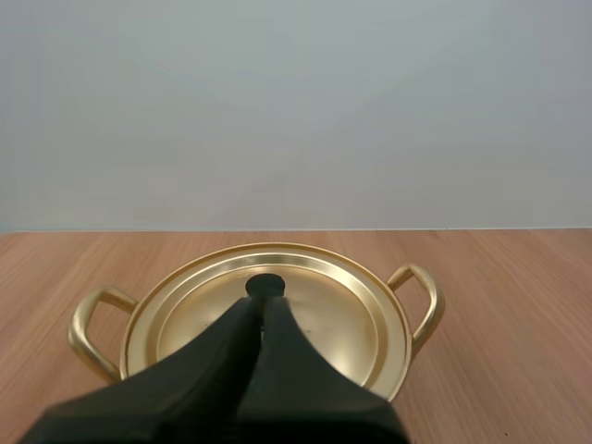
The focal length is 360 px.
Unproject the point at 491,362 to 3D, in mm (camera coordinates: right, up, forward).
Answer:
(149, -111, 281)

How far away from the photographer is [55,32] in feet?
1.071

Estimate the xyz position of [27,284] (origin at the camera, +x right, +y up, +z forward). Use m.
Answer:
(-0.270, -0.062, 0.349)

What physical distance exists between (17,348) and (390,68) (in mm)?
412

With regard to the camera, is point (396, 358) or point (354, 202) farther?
point (354, 202)

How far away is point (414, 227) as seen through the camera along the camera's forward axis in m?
0.457

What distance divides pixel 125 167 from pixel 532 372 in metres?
0.430

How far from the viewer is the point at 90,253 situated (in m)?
0.395

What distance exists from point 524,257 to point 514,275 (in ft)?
0.144

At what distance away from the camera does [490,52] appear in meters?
0.359

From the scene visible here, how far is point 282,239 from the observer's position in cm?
43.1

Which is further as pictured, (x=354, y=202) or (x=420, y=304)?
(x=354, y=202)

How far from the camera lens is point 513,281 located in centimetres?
37.1

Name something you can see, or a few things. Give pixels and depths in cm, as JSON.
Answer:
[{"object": "gold pot", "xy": [319, 319], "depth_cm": 23.1}]

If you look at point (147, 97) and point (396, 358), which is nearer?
point (396, 358)

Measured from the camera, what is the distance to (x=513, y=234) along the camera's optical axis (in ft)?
1.487

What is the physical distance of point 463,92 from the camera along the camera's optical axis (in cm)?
37.7

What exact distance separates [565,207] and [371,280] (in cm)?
35.3
